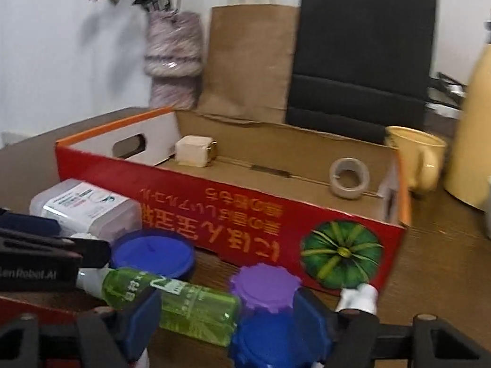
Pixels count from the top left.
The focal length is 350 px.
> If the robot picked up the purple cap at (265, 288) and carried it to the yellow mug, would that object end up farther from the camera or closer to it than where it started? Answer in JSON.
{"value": "farther"}
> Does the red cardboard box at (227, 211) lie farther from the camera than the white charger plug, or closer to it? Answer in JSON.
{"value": "closer"}
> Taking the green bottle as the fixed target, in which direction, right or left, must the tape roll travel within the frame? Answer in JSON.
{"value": "left"}
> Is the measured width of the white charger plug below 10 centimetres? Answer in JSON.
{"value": true}
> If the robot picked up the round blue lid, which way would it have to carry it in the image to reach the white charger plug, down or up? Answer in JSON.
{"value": "up"}
